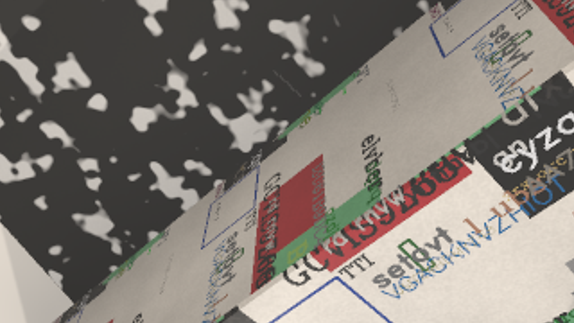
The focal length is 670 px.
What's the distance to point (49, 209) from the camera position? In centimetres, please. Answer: roughly 20.4 centimeters
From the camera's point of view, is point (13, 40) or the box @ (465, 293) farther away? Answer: point (13, 40)
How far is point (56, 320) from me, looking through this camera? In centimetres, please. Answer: roughly 22.4 centimeters
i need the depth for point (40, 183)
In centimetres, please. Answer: roughly 19.9 centimeters
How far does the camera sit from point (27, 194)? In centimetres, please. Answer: roughly 20.1 centimeters
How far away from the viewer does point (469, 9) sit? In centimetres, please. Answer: roughly 15.2 centimeters
